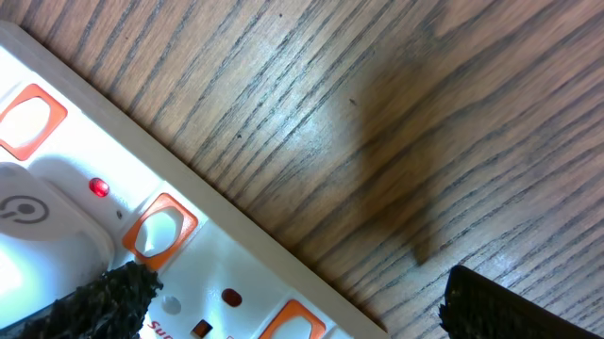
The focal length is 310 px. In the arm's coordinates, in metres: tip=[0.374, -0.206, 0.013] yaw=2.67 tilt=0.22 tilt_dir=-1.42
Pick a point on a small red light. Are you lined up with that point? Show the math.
Small red light: at (99, 187)
Spot straight below the gripper: (306, 246)
Error right in the image ≈ -0.062 m
Error up in the image ≈ 0.028 m
Image right, in the arm's axes = (cos(yaw), sin(yaw)) = (cos(2.67), sin(2.67)) = (-0.891, 0.454)
Image up, in the arm's axes = (-sin(yaw), cos(yaw)) = (-0.454, -0.891)
Move = error right · image right + error up · image up = -0.062 · (-0.891, 0.454) + 0.028 · (-0.454, -0.891) = (0.043, -0.053) m
Target = tip + move = (0.374, -0.206) + (0.043, -0.053) = (0.417, -0.259) m
Length of the move = √(0.043² + (-0.053)²) = 0.068 m
Lined up (within 0.02 m)? 0.068 ≥ 0.02, so no
